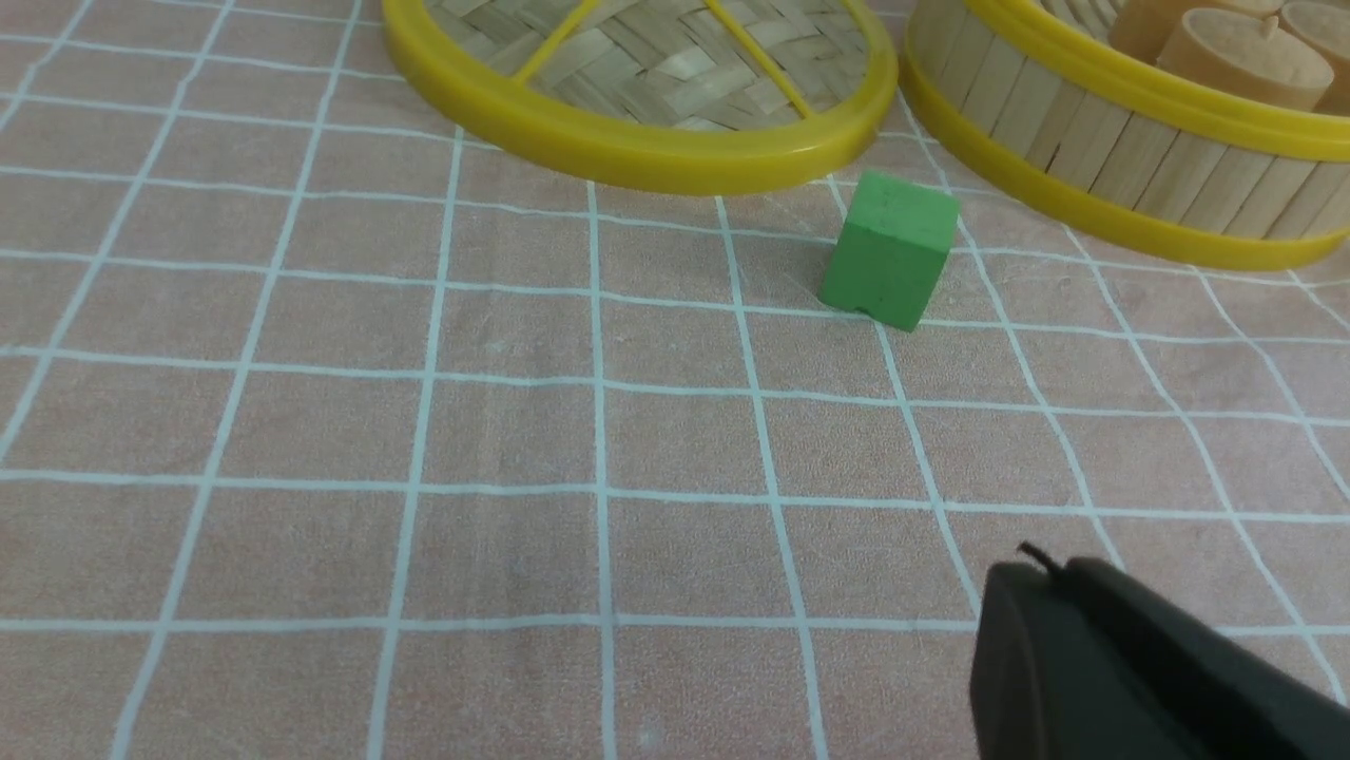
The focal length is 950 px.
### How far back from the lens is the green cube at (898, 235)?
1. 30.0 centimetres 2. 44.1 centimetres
1. 30.0 centimetres

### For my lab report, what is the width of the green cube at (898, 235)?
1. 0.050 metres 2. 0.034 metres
2. 0.034 metres

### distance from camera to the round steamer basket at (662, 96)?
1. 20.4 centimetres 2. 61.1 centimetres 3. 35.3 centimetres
3. 35.3 centimetres

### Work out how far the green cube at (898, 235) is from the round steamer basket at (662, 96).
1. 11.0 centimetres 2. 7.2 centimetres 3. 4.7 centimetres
1. 11.0 centimetres

